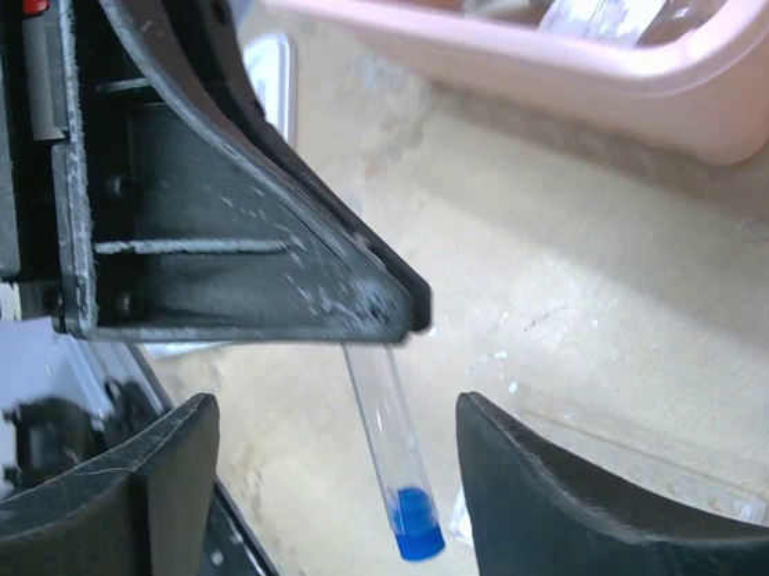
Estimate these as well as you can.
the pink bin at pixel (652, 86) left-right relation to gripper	Right.
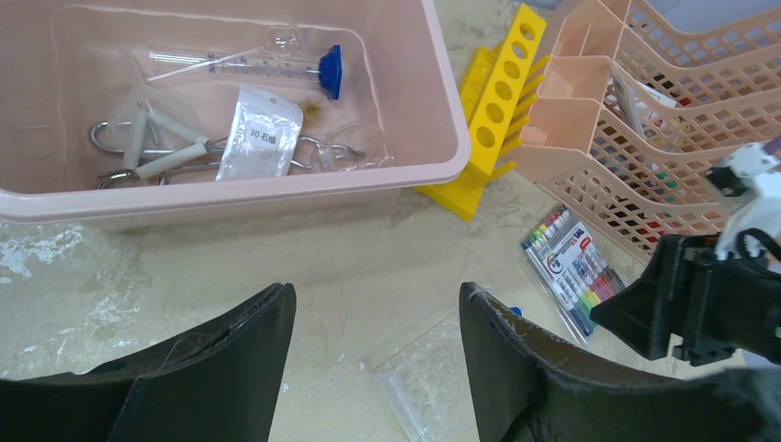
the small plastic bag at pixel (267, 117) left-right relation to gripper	Left.
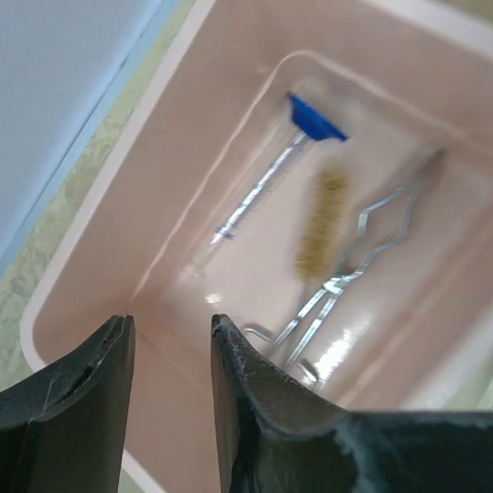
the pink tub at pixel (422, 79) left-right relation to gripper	Right.
